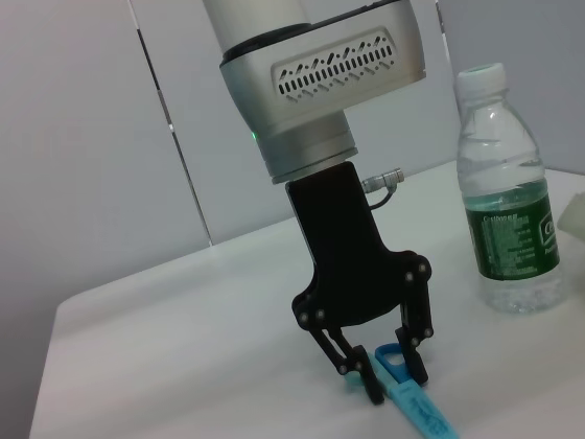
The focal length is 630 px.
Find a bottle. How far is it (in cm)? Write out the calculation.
Location: (507, 208)
Endpoints: (478, 68), (531, 311)
Apparent size = √((531 − 478)² + (311 − 68)²) = 249 px
Physical size ≈ 17.8 cm
Depth = focal length × physical size / apparent size = 630 × 17.8 / 249 = 45.0 cm
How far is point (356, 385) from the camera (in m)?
0.427
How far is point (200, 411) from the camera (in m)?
0.446
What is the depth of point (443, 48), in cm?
91.0
